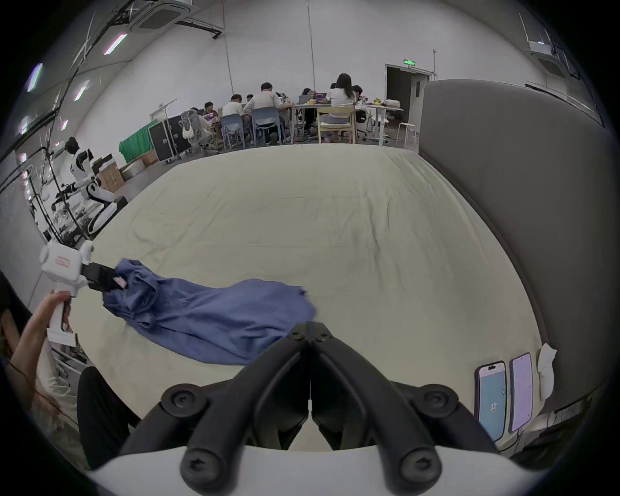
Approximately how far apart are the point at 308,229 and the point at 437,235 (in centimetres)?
35.4

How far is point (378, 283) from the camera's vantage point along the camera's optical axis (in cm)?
34.1

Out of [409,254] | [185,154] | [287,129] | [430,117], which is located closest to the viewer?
[409,254]

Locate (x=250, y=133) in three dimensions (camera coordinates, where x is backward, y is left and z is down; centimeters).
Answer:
(-317.3, 122.8, -235.5)

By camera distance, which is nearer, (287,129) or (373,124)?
(287,129)

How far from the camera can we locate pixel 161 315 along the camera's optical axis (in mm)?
277

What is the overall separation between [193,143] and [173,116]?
168.19 inches

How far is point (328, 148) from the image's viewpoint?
1.032 metres

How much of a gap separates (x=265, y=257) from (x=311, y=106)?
327.9 cm

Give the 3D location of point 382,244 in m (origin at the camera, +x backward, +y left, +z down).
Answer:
(-0.415, -0.171, -0.010)

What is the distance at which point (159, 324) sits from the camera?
0.269 metres

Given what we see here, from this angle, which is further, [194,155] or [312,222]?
[194,155]

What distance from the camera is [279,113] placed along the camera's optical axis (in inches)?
99.54

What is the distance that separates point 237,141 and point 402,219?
4.129 m

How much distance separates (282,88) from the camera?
4.094 metres

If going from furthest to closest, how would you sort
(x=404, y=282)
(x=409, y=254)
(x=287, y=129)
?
(x=287, y=129)
(x=409, y=254)
(x=404, y=282)

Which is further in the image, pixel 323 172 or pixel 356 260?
pixel 323 172

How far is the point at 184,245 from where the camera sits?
459mm

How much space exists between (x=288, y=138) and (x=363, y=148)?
9.473 ft

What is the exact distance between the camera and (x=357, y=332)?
27.5 centimetres

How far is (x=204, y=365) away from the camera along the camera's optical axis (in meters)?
0.232

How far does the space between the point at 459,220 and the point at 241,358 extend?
2.264 ft

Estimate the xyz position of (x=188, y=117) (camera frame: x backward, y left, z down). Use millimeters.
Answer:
(-2428, 2345, -2526)
